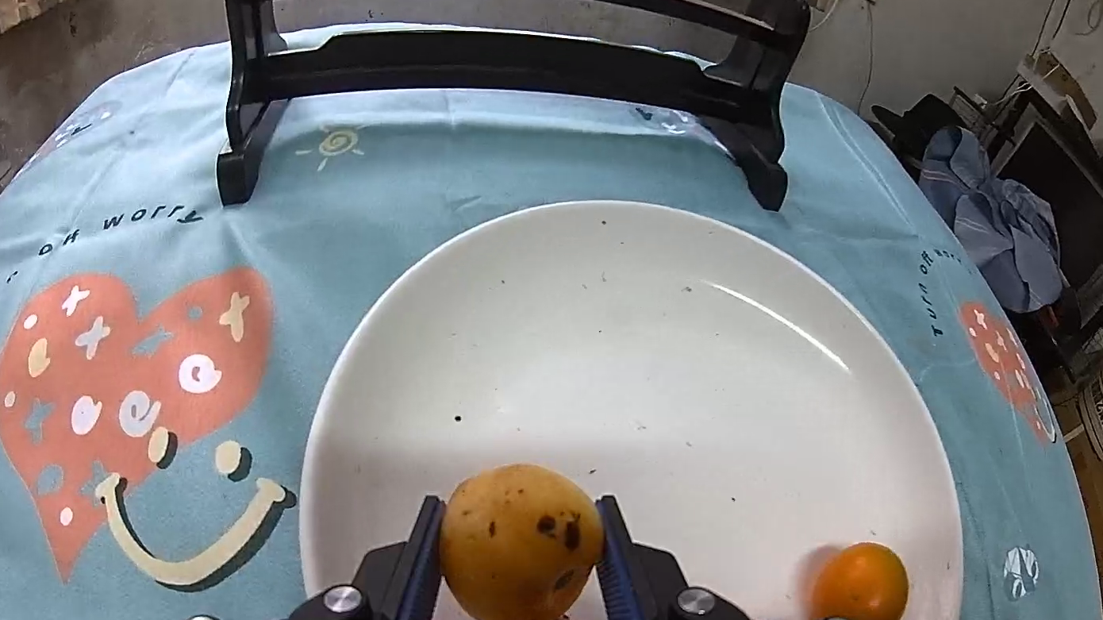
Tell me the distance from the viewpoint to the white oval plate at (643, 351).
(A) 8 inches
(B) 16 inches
A

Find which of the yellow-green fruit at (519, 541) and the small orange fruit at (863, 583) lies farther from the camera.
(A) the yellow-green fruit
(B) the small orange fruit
B

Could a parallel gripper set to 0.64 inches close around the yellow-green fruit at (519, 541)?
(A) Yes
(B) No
B

